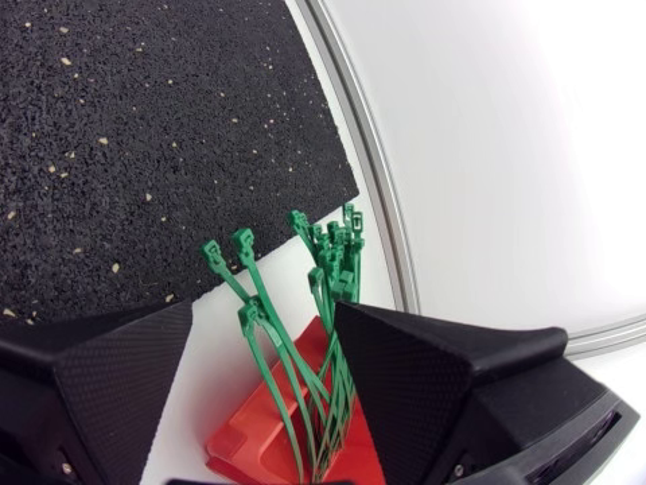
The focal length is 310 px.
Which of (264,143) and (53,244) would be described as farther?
(264,143)

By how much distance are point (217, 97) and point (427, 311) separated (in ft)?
1.724

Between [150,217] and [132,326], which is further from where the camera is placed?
[150,217]

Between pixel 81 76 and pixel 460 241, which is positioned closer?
pixel 81 76

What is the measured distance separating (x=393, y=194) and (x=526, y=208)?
0.780 feet

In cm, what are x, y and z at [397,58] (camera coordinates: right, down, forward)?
(13.7, -29.8, 43.2)

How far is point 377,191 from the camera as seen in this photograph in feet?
1.610

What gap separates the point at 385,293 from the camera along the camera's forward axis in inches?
19.92

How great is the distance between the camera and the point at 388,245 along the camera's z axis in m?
0.515

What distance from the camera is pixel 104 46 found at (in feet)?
0.411

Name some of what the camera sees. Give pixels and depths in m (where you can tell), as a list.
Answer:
- red box (255,438): 0.135 m
- green cable ties (283,353)

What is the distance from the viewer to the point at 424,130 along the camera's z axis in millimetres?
463

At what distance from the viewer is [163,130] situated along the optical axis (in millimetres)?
165

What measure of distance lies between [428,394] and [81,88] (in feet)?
0.673

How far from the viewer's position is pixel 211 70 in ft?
0.680

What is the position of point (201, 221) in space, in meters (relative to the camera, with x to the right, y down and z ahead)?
(-0.078, -0.013, 0.187)

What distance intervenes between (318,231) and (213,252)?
0.258 feet

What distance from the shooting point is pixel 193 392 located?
17.3 cm
